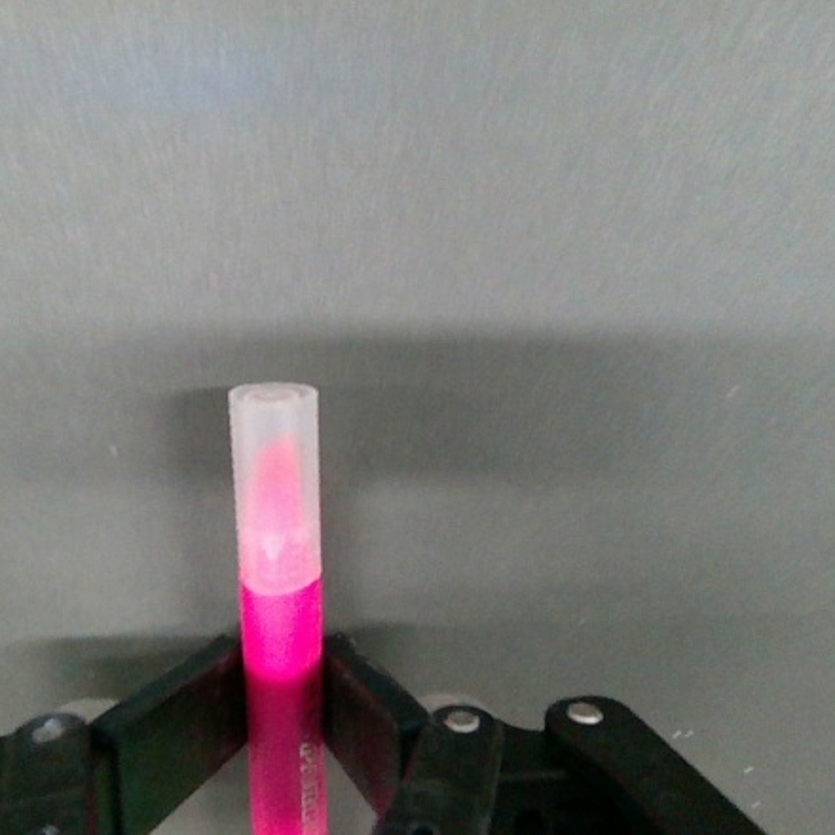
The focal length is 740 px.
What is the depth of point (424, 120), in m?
0.13
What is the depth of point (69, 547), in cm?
14.6
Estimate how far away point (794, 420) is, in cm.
14.9
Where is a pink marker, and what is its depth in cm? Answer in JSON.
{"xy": [274, 416], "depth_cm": 12.0}
